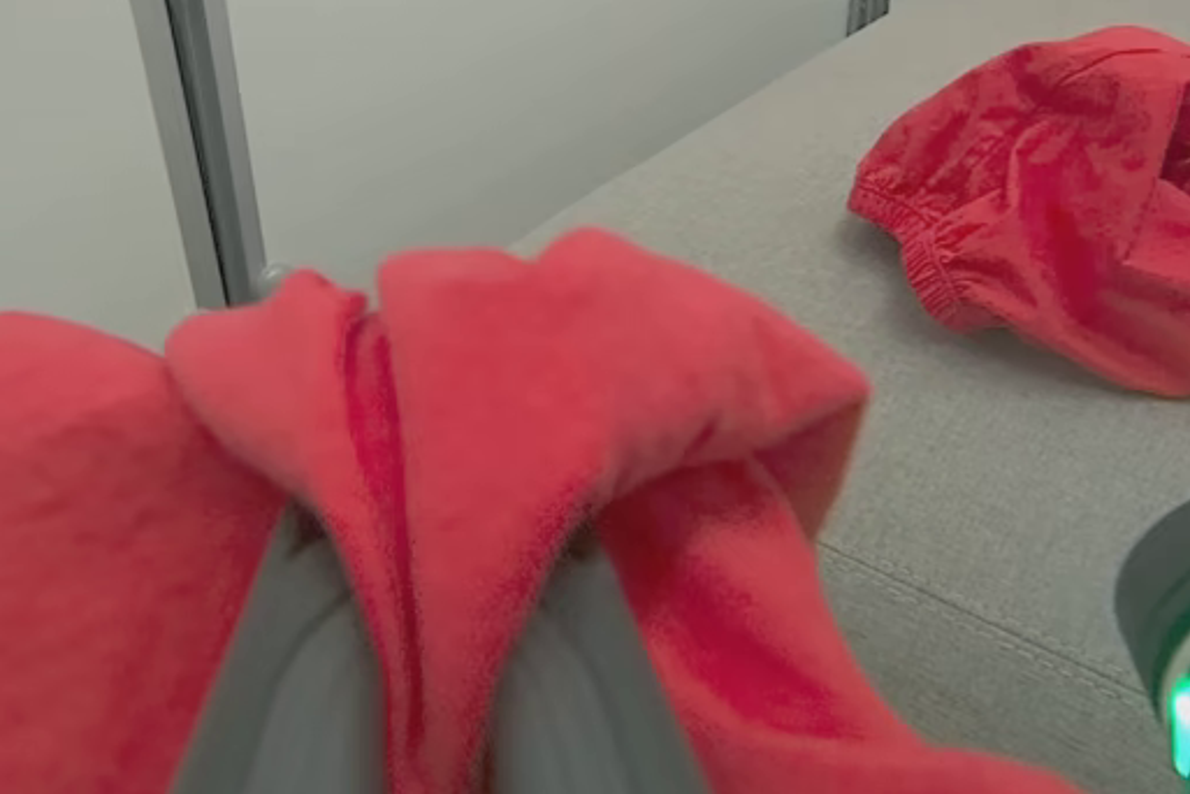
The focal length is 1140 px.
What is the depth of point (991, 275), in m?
0.467
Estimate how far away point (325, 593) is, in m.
0.075
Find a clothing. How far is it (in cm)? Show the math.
Pixel: (1065, 179)
Edge pixels: (1002, 56), (1152, 391)
Span in the image = √((1152 − 1002)² + (391 − 56)²) = 367 px
Physical span ≈ 15.6 cm
Depth = focal length × physical span ÷ span in the image = 1140 × 15.6 ÷ 367 = 48.5 cm
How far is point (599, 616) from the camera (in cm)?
7.4
